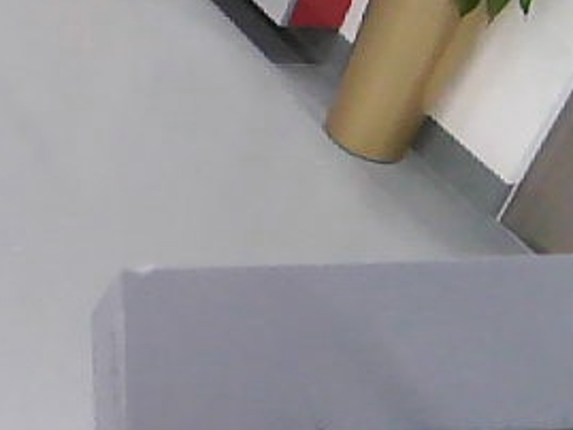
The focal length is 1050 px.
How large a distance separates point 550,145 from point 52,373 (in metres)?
1.455

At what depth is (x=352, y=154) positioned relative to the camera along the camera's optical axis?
9.493 ft

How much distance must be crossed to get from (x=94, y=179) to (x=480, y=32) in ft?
3.594

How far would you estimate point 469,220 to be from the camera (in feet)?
9.282

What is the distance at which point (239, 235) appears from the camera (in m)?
2.333

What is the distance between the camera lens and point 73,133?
2.425 meters

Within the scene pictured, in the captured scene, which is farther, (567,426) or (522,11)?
(522,11)

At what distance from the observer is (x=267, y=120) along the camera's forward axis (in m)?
2.862

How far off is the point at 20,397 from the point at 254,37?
189.6 cm

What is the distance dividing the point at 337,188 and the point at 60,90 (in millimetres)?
737

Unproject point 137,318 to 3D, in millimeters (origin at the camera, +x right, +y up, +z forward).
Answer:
(-17, -12, 116)

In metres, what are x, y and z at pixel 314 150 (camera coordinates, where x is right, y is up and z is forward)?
(0.073, 0.173, 2.822)

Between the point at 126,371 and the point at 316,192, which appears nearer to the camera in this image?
the point at 126,371

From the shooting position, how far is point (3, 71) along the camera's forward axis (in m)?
2.545

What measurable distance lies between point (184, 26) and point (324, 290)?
313.7 centimetres

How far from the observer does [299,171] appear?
8.844 feet

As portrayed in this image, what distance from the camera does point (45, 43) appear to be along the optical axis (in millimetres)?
2752

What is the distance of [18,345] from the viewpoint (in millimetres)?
1772

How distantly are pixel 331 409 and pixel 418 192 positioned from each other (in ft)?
9.040

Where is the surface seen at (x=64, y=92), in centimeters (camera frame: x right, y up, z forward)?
(-54.4, 30.2, 256.4)
